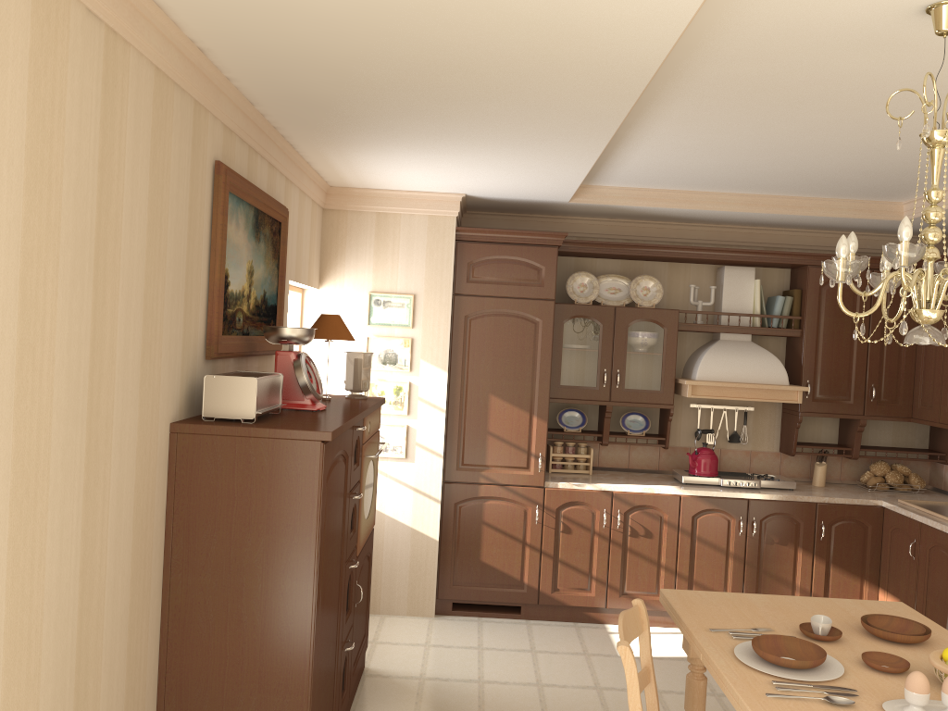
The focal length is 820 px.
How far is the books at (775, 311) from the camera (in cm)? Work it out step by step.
Edge pixels: (776, 295), (769, 327)
Real span ≈ 21.2 cm
Apparent span = √((776 − 769)² + (327 − 295)²) = 33 px
Distance = focal length × real span / apparent span = 820 × 21.2 / 33 = 526.8 cm
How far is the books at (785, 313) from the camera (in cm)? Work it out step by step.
Edge pixels: (788, 295), (783, 328)
Real span ≈ 21.7 cm
Apparent span = √((788 − 783)² + (328 − 295)²) = 33 px
Distance = focal length × real span / apparent span = 820 × 21.7 / 33 = 539.2 cm
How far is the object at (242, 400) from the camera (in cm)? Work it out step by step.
Edge pixels: (202, 396), (282, 398)
Real span ≈ 27.4 cm
Apparent span = √((282 − 202)² + (398 − 396)²) = 80 px
Distance = focal length × real span / apparent span = 820 × 27.4 / 80 = 280.9 cm
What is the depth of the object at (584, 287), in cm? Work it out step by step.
Edge pixels: (565, 287), (599, 287)
Real span ≈ 21.4 cm
Apparent span = 599 − 565 = 34 px
Distance = focal length × real span / apparent span = 820 × 21.4 / 34 = 516.1 cm
